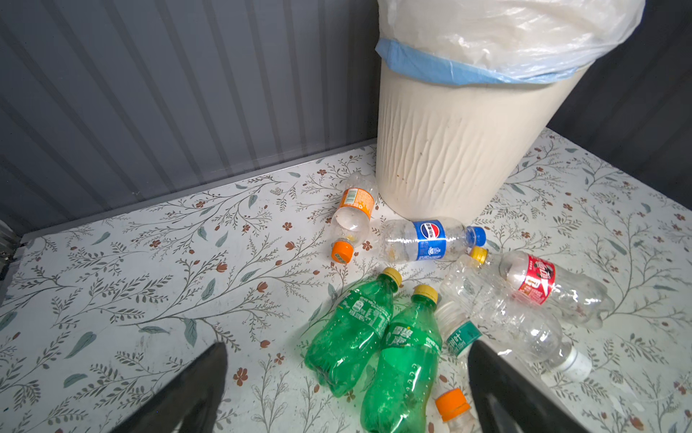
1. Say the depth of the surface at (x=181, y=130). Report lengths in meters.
That's 0.432m.
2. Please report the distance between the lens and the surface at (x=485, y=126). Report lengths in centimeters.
I'd estimate 27.5cm.
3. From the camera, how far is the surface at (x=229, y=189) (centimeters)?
47.7cm, roughly.
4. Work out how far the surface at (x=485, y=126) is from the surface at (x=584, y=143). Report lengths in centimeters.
About 58.0cm.
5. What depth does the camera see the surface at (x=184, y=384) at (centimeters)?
Roughly 7.2cm.
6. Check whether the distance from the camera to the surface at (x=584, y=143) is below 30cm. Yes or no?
no
